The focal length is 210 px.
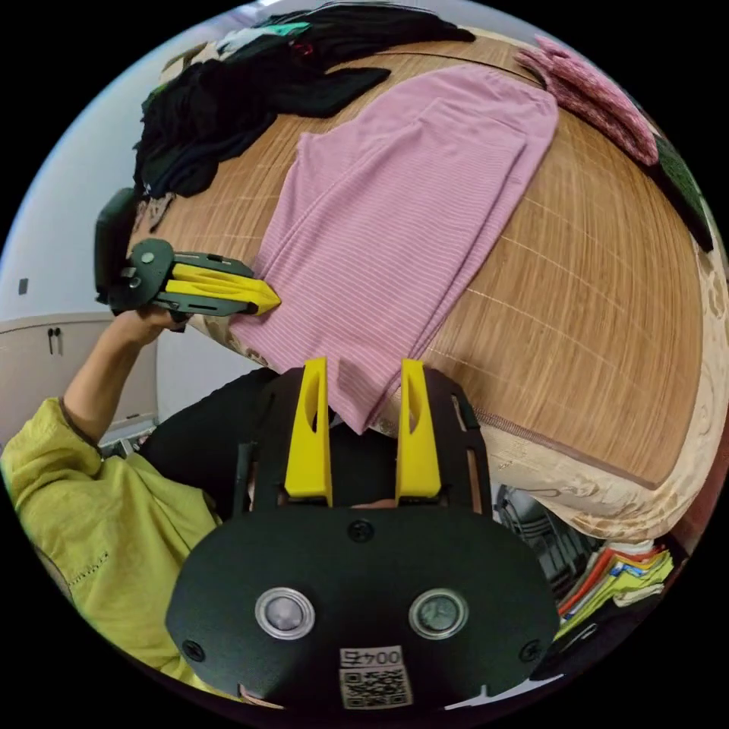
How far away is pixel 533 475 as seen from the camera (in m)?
0.236

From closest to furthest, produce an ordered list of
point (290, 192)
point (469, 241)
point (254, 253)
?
point (469, 241)
point (290, 192)
point (254, 253)

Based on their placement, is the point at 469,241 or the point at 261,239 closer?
the point at 469,241

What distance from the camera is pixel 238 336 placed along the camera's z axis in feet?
1.020

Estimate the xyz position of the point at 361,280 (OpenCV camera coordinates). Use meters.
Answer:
(-0.002, -0.112, 0.254)

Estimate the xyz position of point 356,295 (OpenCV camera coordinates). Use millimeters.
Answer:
(-8, -94, 258)

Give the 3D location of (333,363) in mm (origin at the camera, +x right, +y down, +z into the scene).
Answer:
(-37, -8, 272)

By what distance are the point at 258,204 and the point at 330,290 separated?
29.7 cm

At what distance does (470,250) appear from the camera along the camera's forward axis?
212mm

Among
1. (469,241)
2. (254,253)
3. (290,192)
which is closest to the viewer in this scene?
(469,241)

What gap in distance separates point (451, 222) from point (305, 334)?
24.2 cm

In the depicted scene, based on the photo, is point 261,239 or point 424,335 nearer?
point 424,335

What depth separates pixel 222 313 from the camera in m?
0.240

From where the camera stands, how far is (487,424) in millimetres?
248

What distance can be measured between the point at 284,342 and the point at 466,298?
0.831ft

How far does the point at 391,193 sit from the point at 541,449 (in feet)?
1.373

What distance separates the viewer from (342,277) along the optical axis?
25.9 cm

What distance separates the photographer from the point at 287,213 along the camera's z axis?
10.90 inches

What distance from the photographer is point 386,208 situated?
237mm

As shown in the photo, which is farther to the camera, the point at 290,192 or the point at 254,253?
the point at 254,253

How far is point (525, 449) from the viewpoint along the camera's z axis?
235 millimetres

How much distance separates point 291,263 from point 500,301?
290mm

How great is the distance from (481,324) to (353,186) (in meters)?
0.261
